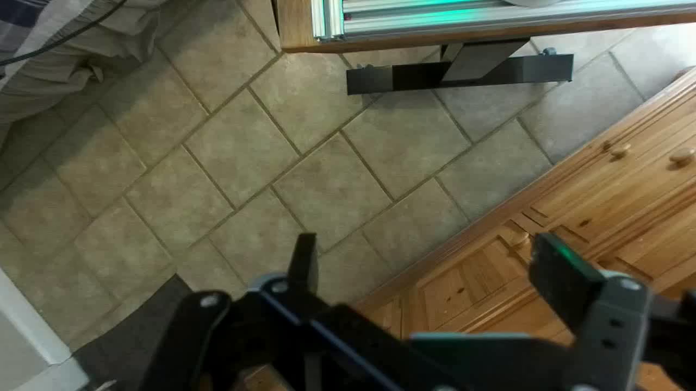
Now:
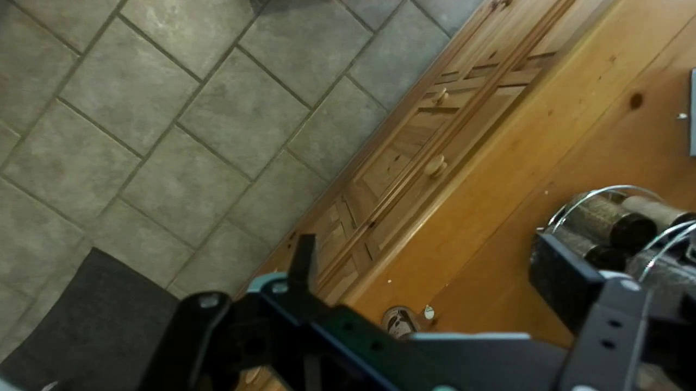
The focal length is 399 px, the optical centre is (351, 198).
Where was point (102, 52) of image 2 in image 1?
[227, 115]
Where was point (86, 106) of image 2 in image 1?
[202, 155]
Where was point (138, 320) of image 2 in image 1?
hidden
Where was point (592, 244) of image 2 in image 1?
out of view
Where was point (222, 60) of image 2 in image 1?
[324, 140]
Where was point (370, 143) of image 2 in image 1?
[442, 250]
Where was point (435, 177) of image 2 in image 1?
hidden
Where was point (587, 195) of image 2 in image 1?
out of view
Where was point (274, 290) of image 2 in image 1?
on the gripper
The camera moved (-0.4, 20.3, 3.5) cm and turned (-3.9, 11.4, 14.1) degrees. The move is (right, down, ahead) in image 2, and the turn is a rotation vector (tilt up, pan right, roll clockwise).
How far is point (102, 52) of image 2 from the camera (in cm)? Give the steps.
In image 1: (227, 115)
Lens distortion: small
Without the rotation = (227, 115) rotated by (3.9, -11.4, -14.1) degrees = (108, 124)
Parallax in y = 124 - 52 = 72 px
Pixels from centre = 124 - 198 = -74 px
Depth = (focal length * move down - pixels from centre * move ahead) / parallax = (399 * 20.3 - (-74) * 3.5) / 72 = (8099.7 - (-259)) / 72 = 8358.7 / 72 = 116.1 cm
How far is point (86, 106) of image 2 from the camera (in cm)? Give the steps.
In image 1: (202, 155)
Lens distortion: small
Without the rotation = (202, 155) rotated by (3.9, -11.4, -14.1) degrees = (92, 174)
Parallax in y = 174 - 106 = 68 px
Pixels from centre = 174 - 198 = -24 px
Depth = (focal length * move down - pixels from centre * move ahead) / parallax = (399 * 20.3 - (-24) * 3.5) / 68 = (8099.7 - (-84)) / 68 = 8183.7 / 68 = 120.3 cm
